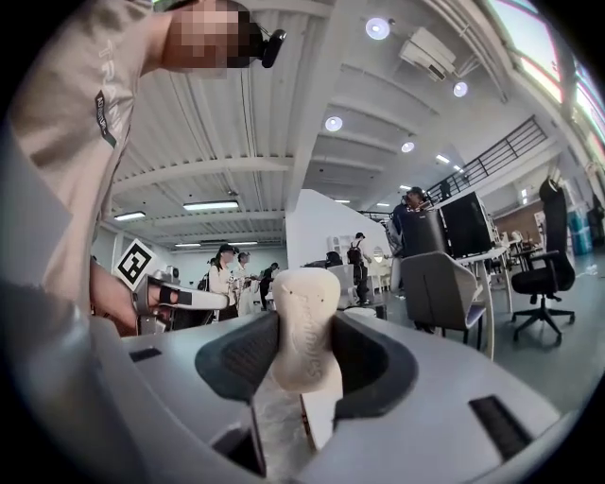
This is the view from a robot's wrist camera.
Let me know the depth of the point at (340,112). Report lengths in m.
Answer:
Maybe 3.803 meters.
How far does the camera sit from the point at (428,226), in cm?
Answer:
It's 101.7 centimeters away.
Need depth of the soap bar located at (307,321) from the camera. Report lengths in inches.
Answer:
It's roughly 4.1 inches from the lens.
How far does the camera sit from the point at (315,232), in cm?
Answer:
It's about 414.5 centimeters away.
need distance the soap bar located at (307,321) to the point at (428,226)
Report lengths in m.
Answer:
Around 1.426 meters.
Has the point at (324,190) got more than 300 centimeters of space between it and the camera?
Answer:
Yes
